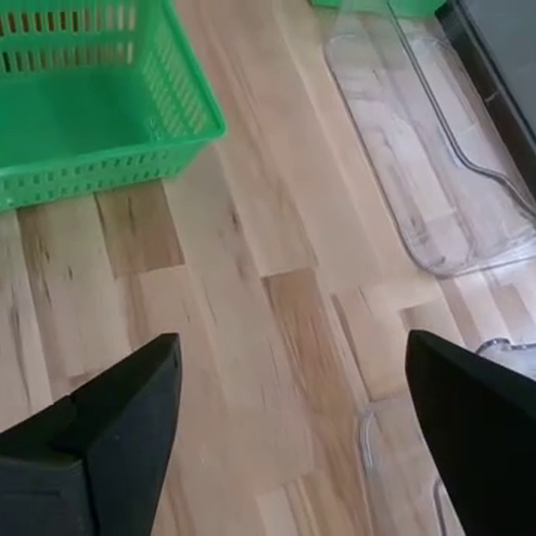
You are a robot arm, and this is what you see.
[request] Estimate the gripper-frame move that brings the fingertips to the green basket seen at (57, 101).
[reply] The move is 13.9 centimeters to the left, 4.8 centimeters up and 23.2 centimeters forward.
